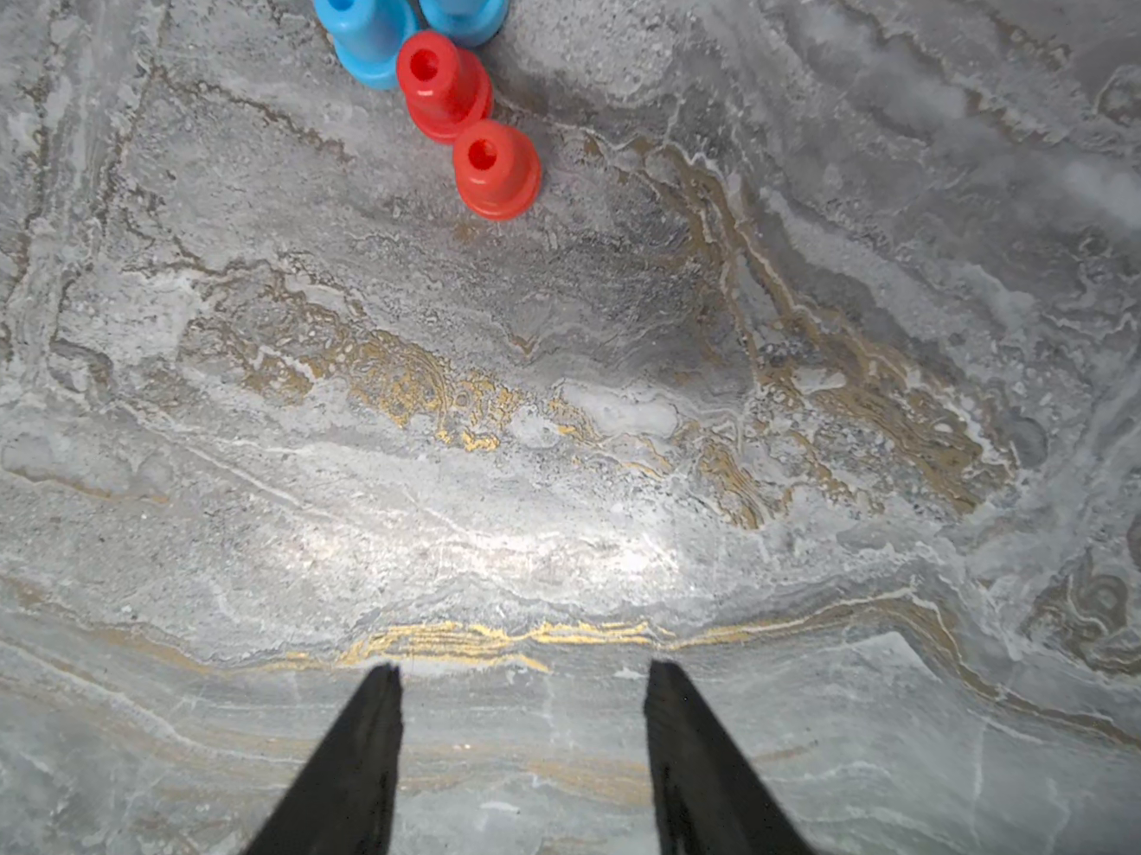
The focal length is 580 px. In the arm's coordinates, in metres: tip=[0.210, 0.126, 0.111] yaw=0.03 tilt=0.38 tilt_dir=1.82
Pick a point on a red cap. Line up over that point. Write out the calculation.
Red cap: pixel (442, 72)
Going straight down, the gripper lands at: (560, 499)
Offset right in the image: about -0.031 m
Offset up in the image: about 0.118 m
Image right, in the arm's axes = (cos(yaw), sin(yaw)) = (cos(0.03), sin(0.03)) = (1.000, 0.030)
Image up, in the arm's axes = (-sin(yaw), cos(yaw)) = (-0.030, 1.000)
Move = offset right * image right + offset up * image up = -0.031 * (1.000, 0.030) + 0.118 * (-0.030, 1.000) = (-0.035, 0.117) m
New position = tip + move = (0.210, 0.126) + (-0.035, 0.117) = (0.175, 0.243) m
Distance to move = sqrt((-0.035)^2 + 0.117^2) = 0.122 m
Already lined up (within 0.02 m)? 0.122 >= 0.02, so no
